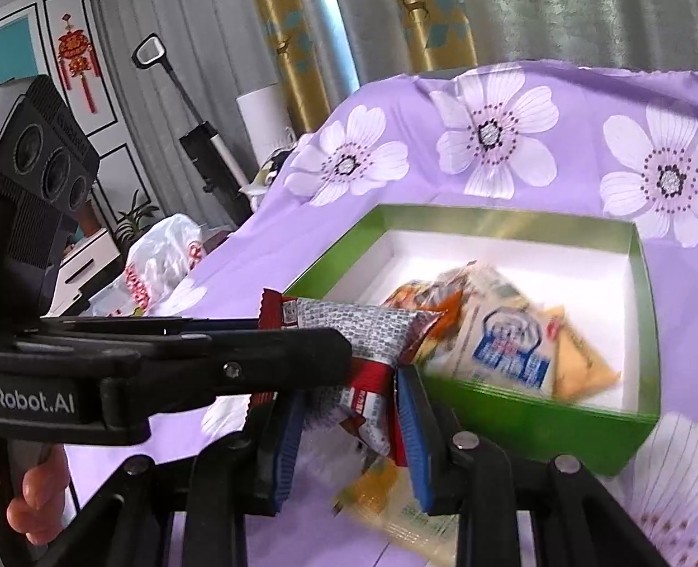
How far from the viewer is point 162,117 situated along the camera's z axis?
5.264 feet

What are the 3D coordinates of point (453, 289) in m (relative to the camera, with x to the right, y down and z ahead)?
(0.079, 0.004, 0.251)

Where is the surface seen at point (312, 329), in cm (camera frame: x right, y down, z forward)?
(-1.1, 1.4, 10.2)

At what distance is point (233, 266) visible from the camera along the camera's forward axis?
1.592ft

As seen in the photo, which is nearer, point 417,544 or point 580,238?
point 417,544

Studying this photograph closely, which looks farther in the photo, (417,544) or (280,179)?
(280,179)

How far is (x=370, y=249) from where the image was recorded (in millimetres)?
363

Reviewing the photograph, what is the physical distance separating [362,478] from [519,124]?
507 mm

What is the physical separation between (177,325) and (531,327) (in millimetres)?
207

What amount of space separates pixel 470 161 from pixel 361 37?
0.681 metres

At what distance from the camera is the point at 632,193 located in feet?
1.122

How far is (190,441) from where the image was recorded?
0.249m

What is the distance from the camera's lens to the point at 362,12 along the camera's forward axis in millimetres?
806

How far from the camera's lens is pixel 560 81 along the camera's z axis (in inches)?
14.79

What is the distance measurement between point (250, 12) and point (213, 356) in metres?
1.473

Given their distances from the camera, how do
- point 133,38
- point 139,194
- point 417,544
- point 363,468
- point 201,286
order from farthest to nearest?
point 139,194
point 133,38
point 201,286
point 363,468
point 417,544

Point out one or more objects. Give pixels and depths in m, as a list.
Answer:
- white-and-blue packet (508, 355): 0.187 m
- plastic bag (162, 260): 0.767 m
- stick vacuum (207, 148): 1.219 m
- green box (519, 416): 0.148 m
- yellow corn packet (407, 511): 0.145 m

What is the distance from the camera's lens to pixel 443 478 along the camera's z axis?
0.067m
